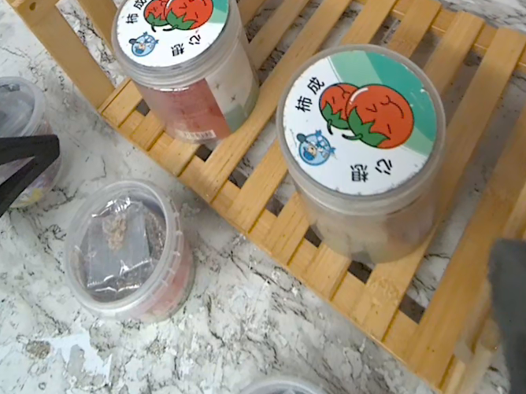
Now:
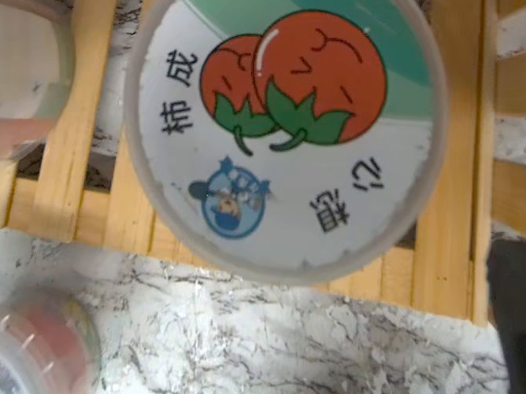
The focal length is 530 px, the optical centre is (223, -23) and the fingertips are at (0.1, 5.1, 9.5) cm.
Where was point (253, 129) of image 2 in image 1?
[337, 124]
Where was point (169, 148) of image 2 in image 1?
[295, 115]
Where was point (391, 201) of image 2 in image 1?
[390, 182]
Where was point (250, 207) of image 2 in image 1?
[321, 155]
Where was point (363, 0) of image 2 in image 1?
[415, 92]
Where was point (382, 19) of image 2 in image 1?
[420, 103]
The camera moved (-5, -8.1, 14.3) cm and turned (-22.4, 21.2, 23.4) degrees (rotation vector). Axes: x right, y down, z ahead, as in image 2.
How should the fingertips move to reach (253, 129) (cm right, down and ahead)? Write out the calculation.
Match in image 1: (337, 124)
Lens distortion: small
Without the rotation = (337, 124) rotated by (22.4, -21.2, -23.4) degrees = (146, -100)
Parallax in y = -100 - 129 = -229 px
Pixels from centre = -100 - (-23) = -77 px
Depth = (focal length * move down - pixels from centre * move ahead) / parallax = (530 * (-8.1) - (-77) * 14.3) / (-229) = (-4293 - (-1101.1)) / (-229) = -3191.9 / (-229) = 13.9 cm
Right of the camera ~ 0.8 cm
Down from the camera ~ 3.7 cm
Offset = (right, down, depth) - fingertips = (0.8, 3.7, 13.9) - (0.1, 5.1, 9.5) = (0.7, -1.4, 4.4) cm
If I closed now, would that point be between the fingertips? no
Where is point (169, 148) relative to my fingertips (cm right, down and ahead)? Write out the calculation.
Match in image 1: (295, 115)
Lens distortion: small
Without the rotation = (295, 115) rotated by (22.4, -21.2, -23.4) degrees = (106, -91)
Parallax in y = -91 - 148 = -239 px
Pixels from centre = -91 - (-23) = -68 px
Depth = (focal length * move down - pixels from centre * move ahead) / parallax = (530 * (-8.1) - (-68) * 14.3) / (-239) = (-4293 - (-972.4)) / (-239) = -3320.6 / (-239) = 13.9 cm
Right of the camera ~ -1.4 cm
Down from the camera ~ 4.2 cm
Offset = (right, down, depth) - fingertips = (-1.4, 4.2, 13.9) - (0.1, 5.1, 9.5) = (-1.5, -0.9, 4.4) cm
If I closed now, would that point be between the fingertips? no
